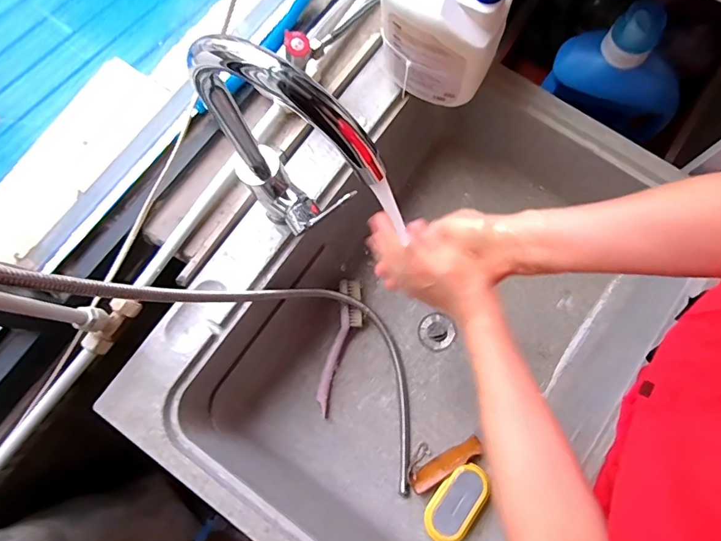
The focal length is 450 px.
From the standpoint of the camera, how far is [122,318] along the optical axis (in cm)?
58.7

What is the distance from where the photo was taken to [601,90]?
0.618 metres

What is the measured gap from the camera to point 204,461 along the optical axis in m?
0.563

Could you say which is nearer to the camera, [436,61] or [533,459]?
[533,459]

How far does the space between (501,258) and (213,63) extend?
293 millimetres

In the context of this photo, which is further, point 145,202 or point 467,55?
point 145,202

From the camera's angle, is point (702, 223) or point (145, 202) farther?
point (145, 202)

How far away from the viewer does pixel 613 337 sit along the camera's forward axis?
2.043ft

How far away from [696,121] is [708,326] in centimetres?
74.3

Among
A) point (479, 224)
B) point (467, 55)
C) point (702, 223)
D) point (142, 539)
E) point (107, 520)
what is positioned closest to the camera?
point (702, 223)

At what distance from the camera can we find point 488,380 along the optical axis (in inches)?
15.50

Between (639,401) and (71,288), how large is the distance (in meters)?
0.467

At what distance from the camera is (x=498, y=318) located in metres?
0.411

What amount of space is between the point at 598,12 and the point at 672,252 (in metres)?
0.684

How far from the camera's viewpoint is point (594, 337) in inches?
26.53

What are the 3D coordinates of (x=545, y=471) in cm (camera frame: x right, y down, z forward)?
(14.6, 15.7, 33.8)

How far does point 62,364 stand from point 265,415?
0.928ft

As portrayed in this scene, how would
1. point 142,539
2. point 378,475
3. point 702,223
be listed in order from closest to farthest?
point 702,223 < point 378,475 < point 142,539

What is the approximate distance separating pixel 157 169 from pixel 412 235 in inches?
14.22

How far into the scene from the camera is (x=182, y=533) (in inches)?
38.03

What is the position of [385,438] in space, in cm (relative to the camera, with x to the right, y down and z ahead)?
(4.4, 27.5, 72.9)

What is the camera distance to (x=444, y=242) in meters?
0.451

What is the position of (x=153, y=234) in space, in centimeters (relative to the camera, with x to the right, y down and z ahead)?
(-26.8, -4.7, 61.3)
